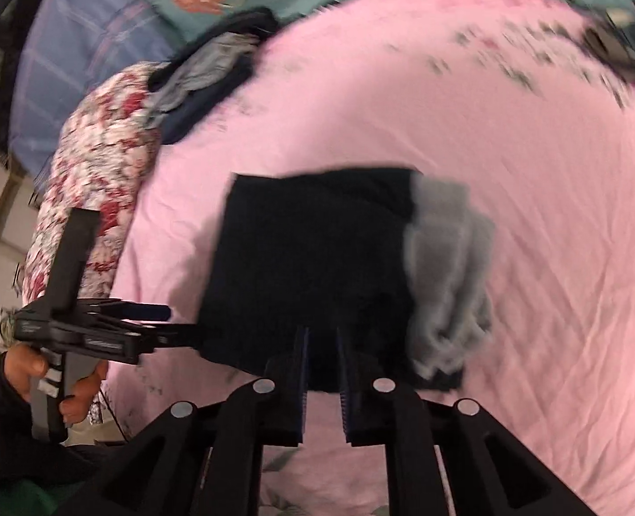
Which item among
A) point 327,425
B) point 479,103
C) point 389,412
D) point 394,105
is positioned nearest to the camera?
point 389,412

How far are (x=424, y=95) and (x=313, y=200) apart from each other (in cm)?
19.5

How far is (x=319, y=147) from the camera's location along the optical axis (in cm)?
30.3

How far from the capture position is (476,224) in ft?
0.506

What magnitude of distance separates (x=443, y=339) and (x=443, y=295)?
0.090ft

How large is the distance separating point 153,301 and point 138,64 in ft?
1.977

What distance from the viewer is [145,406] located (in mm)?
296

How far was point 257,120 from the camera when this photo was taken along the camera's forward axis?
387 millimetres

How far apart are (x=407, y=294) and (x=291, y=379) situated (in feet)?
0.337

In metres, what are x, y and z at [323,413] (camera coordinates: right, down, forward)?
(0.004, 0.124, 0.193)

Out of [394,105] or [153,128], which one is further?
[153,128]

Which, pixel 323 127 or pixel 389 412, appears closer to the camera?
pixel 389 412

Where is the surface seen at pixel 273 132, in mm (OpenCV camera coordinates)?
(-63, -178, 356)

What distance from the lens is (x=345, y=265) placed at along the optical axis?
18.2 centimetres

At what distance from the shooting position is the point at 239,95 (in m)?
0.447

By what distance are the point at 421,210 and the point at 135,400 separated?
1.479ft

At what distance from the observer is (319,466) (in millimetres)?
176

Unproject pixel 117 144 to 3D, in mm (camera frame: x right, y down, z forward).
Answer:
(-440, -251, 447)

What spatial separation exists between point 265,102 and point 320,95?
108 mm

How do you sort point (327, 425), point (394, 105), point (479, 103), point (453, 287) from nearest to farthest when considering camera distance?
point (453, 287) < point (327, 425) < point (479, 103) < point (394, 105)

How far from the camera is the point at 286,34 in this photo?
0.425m

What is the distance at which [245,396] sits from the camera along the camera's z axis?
7.1 centimetres

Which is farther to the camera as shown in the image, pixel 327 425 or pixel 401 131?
pixel 401 131
